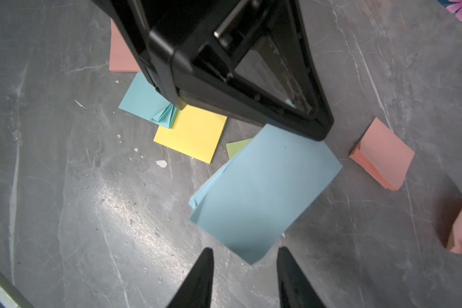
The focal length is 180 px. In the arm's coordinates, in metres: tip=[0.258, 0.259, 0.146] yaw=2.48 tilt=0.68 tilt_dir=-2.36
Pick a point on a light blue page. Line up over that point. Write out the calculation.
Light blue page: at (144, 102)
Going straight down, the gripper lands at: (241, 258)
Error right in the image: about -0.115 m
Error up in the image: about 0.139 m
Image right, in the arm's axes = (cos(yaw), sin(yaw)) = (cos(2.48), sin(2.48)) = (-0.789, 0.614)
Image up, in the arm's axes = (-sin(yaw), cos(yaw)) = (-0.614, -0.789)
Move = error right * image right + error up * image up = -0.115 * (-0.789, 0.614) + 0.139 * (-0.614, -0.789) = (0.005, -0.180) m
Goal = tip + move = (0.258, 0.259) + (0.005, -0.180) = (0.263, 0.079) m
Length of the move = sqrt(0.005^2 + (-0.180)^2) = 0.180 m
Lined up before moving (within 0.02 m)? 0.180 >= 0.02, so no
